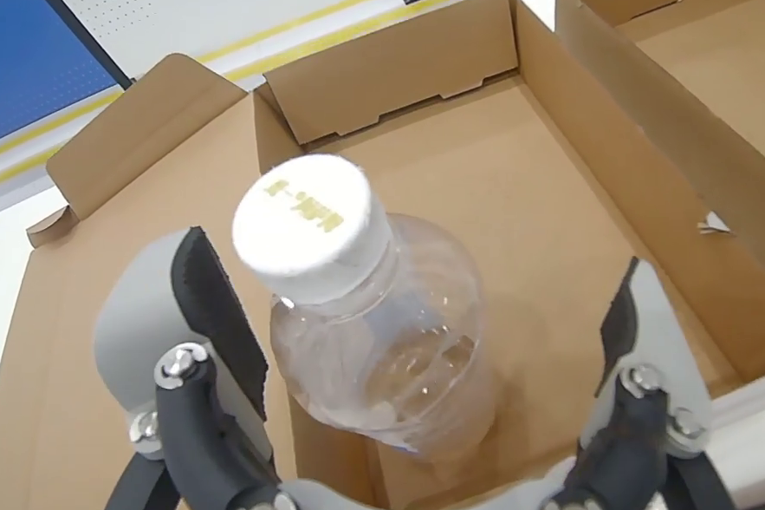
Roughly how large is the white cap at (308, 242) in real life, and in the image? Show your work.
Actual span ≈ 3.0 cm
Edges: (277, 295), (355, 164)
Span in the image = √((355 - 277)² + (295 - 164)²) = 152 px
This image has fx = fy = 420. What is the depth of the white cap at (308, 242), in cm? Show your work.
Distance from the camera = focal length × actual span / span in the image = 420 × 3.0 / 152 = 8.3 cm
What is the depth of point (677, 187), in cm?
21.3
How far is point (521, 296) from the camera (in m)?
0.26
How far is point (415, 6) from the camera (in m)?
2.06
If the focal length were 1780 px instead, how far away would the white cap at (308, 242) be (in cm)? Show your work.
Distance from the camera = focal length × actual span / span in the image = 1780 × 3.0 / 152 = 35.1 cm
